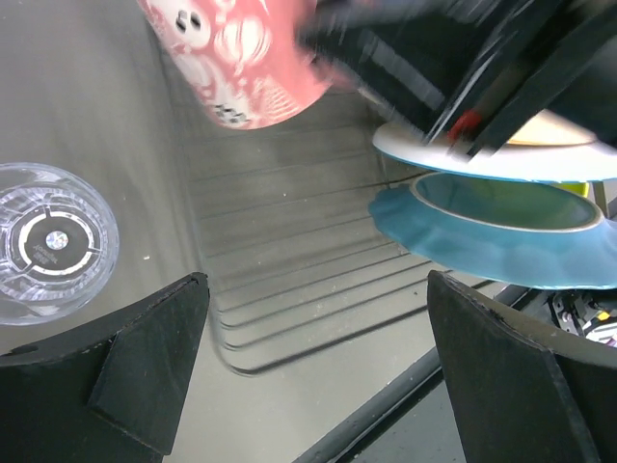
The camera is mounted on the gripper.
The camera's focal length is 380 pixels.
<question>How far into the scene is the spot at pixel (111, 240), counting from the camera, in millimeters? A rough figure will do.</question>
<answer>The photo places the spot at pixel (111, 240) at a depth of 286 mm.</answer>
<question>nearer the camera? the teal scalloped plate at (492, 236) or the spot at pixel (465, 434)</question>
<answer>Between the spot at pixel (465, 434) and the teal scalloped plate at (492, 236), the nearer to the camera turns out to be the spot at pixel (465, 434).</answer>
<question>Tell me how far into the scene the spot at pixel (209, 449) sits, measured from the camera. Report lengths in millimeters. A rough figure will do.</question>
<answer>The distance between the lens and the spot at pixel (209, 449) is 314 mm.</answer>
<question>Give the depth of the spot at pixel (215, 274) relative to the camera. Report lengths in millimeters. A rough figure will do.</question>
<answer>Measured from the camera, the spot at pixel (215, 274) is 320 mm away.</answer>
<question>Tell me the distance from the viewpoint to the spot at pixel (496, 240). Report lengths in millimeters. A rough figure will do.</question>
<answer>The range from the camera to the spot at pixel (496, 240) is 238 mm.</answer>
